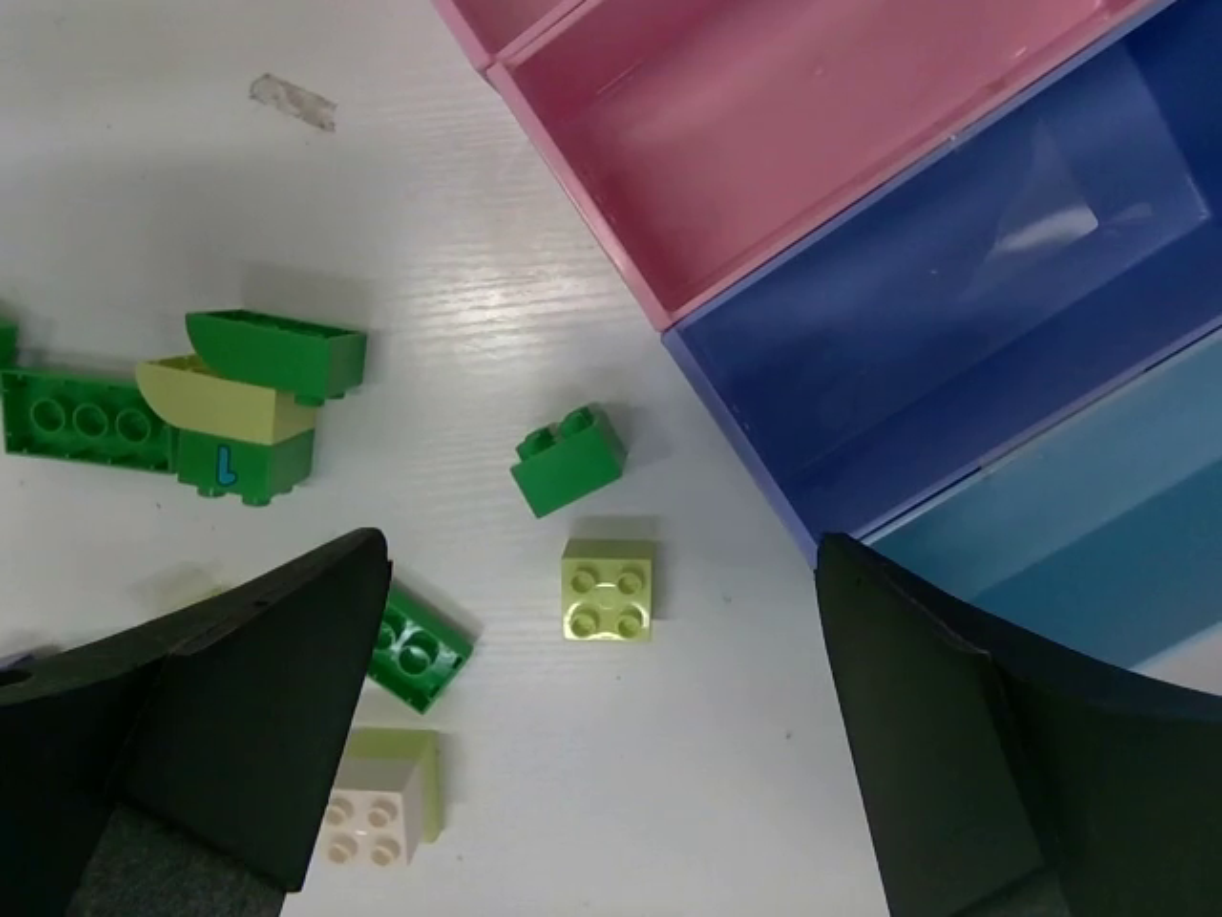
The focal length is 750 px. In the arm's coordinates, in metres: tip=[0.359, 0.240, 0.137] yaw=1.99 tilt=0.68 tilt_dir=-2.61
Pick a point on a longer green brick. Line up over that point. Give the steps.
Longer green brick: pixel (62, 415)
Spot straight below the gripper: (646, 440)
Gap right in the picture ≈ -0.209 m
Gap up in the picture ≈ 0.009 m
Picture right, in the arm's axes = (cos(yaw), sin(yaw)) = (cos(1.99), sin(1.99)) = (-0.407, 0.913)
Picture up, in the arm's axes = (-sin(yaw), cos(yaw)) = (-0.913, -0.407)
Move = gap right × picture right + gap up × picture up = -0.209 × (-0.407, 0.913) + 0.009 × (-0.913, -0.407) = (0.077, -0.194) m
New position = tip + move = (0.359, 0.240) + (0.077, -0.194) = (0.436, 0.046) m
Length of the move = √(0.077² + (-0.194)²) = 0.209 m
Already lined up (within 0.02 m)? 0.209 ≥ 0.02, so no
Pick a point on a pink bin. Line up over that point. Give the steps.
Pink bin: pixel (707, 128)
Spot straight below the gripper: (646, 440)
Gap right in the picture ≈ 0.021 m
Gap up in the picture ≈ 0.103 m
Picture right, in the arm's axes = (cos(yaw), sin(yaw)) = (cos(1.99), sin(1.99)) = (-0.407, 0.913)
Picture up, in the arm's axes = (-sin(yaw), cos(yaw)) = (-0.913, -0.407)
Move = gap right × picture right + gap up × picture up = 0.021 × (-0.407, 0.913) + 0.103 × (-0.913, -0.407) = (-0.103, -0.023) m
New position = tip + move = (0.359, 0.240) + (-0.103, -0.023) = (0.256, 0.217) m
Length of the move = √((-0.103)² + (-0.023)²) = 0.106 m
Already lined up (within 0.02 m)? 0.106 ≥ 0.02, so no
